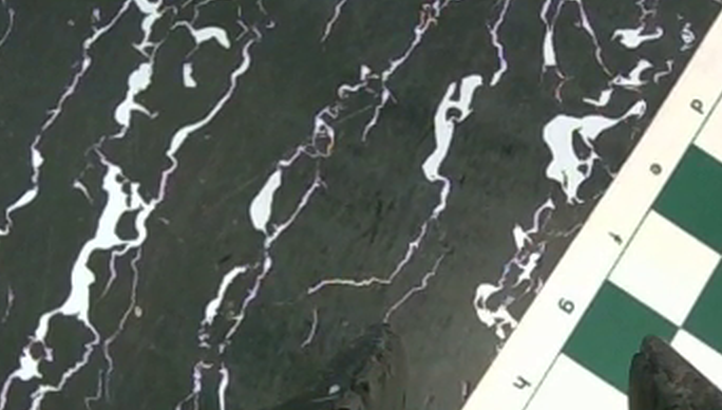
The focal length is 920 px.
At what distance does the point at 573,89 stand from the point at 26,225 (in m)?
0.232

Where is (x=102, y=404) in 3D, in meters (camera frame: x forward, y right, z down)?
(0.369, -0.097, 0.077)

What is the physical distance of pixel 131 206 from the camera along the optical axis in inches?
15.42

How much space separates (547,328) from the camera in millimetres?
366

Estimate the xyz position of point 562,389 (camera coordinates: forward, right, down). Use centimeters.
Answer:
(35.9, 8.2, 7.5)

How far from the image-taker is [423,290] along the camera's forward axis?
14.74 inches

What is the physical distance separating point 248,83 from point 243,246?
0.071 metres

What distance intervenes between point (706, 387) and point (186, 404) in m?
0.286

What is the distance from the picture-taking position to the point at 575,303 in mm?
368

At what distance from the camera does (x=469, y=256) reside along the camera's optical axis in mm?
377

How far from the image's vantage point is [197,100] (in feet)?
1.323

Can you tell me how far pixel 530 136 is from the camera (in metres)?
0.391

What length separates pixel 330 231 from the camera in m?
0.384

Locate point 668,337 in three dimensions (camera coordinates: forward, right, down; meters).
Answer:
(0.362, 0.127, 0.055)

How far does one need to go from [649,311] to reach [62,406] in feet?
0.767

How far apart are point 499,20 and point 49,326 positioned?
0.737ft

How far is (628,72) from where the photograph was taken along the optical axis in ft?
1.304

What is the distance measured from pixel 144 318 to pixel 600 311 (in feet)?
0.598
